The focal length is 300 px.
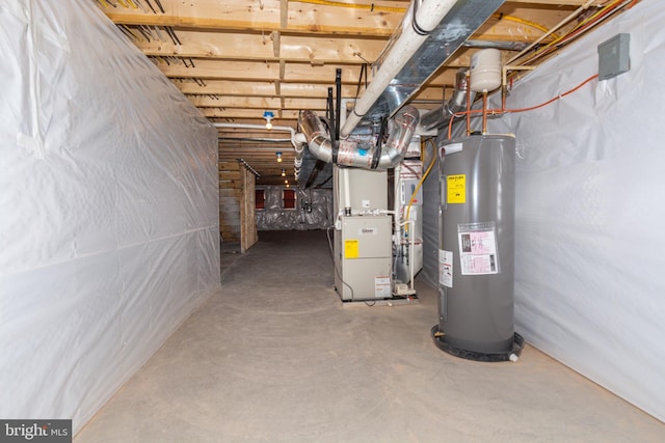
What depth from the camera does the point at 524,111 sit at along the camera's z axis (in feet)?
7.29

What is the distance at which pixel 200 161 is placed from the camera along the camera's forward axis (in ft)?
10.6

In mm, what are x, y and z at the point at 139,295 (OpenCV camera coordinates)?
(-1261, 483, 1960)

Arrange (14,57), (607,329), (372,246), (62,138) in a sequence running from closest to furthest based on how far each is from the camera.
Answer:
1. (14,57)
2. (62,138)
3. (607,329)
4. (372,246)

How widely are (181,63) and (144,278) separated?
175 cm

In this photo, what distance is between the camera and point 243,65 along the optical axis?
8.27 feet

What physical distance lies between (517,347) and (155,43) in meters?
3.35

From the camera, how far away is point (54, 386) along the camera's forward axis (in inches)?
50.0

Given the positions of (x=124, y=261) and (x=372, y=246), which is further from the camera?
(x=372, y=246)

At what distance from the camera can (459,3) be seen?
1.24 meters

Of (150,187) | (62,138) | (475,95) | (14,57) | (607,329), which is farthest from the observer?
(475,95)

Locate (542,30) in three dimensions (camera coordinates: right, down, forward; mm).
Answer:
(1430, -1300, 2037)

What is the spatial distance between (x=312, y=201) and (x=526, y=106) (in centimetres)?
1039

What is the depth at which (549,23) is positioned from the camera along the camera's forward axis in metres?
2.07

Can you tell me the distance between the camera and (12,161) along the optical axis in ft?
3.58

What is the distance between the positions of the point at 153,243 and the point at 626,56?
299 cm

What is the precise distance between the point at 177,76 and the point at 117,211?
1.41m

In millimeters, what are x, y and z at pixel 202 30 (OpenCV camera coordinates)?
(-927, -1359, 2131)

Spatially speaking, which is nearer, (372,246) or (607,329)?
(607,329)

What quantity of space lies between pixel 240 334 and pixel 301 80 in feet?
7.30

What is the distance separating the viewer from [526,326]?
89.0 inches

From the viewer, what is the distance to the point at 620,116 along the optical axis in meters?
1.59

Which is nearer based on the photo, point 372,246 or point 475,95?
point 475,95
